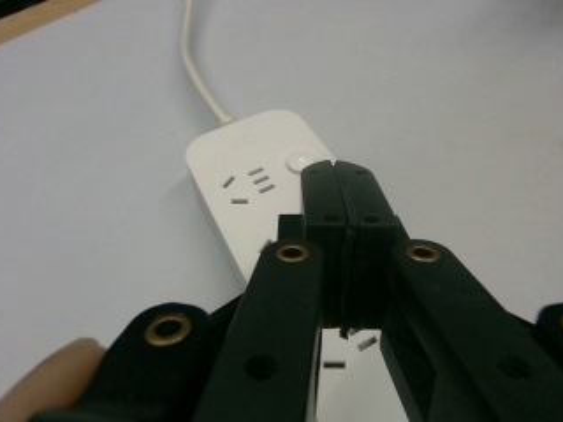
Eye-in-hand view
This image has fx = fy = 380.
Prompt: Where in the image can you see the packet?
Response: I can't answer that: there isn't a packet in the photo.

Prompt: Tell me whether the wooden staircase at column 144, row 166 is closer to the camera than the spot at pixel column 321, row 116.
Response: I don't see any wooden staircase in this image.

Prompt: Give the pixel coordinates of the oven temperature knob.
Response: I'd need a view that shows the oven temperature knob, and this one doesn't.

